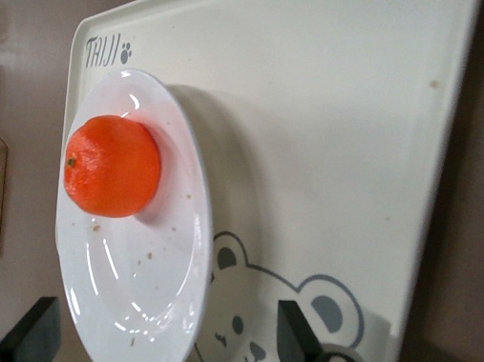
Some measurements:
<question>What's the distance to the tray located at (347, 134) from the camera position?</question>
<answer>0.167 metres.</answer>
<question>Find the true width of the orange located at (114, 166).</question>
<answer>I'd say 0.066 metres.</answer>
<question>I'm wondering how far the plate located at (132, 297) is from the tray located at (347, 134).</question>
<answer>That's roughly 0.219 metres.</answer>
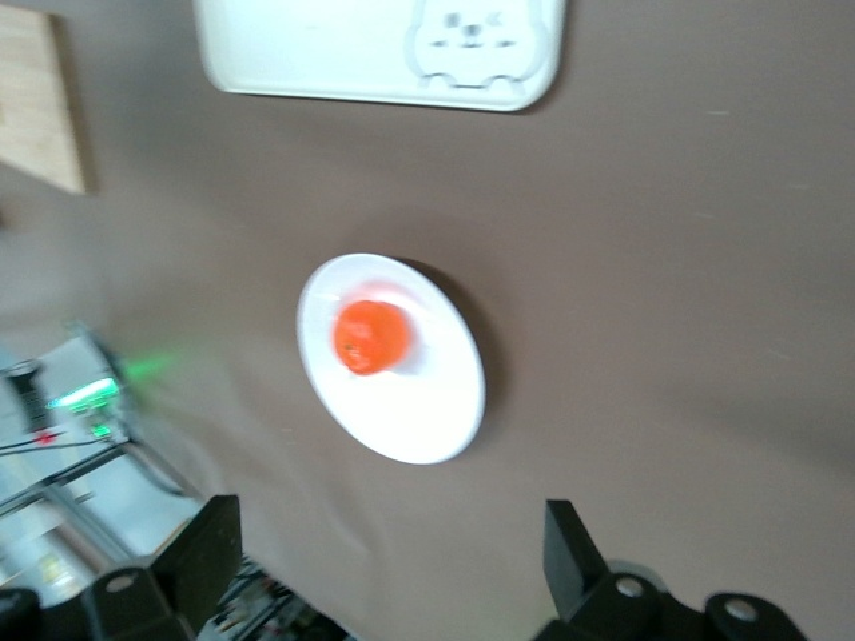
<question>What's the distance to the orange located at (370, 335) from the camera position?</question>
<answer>0.477 metres.</answer>
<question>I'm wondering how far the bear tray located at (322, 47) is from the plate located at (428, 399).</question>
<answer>That's roughly 0.346 metres.</answer>
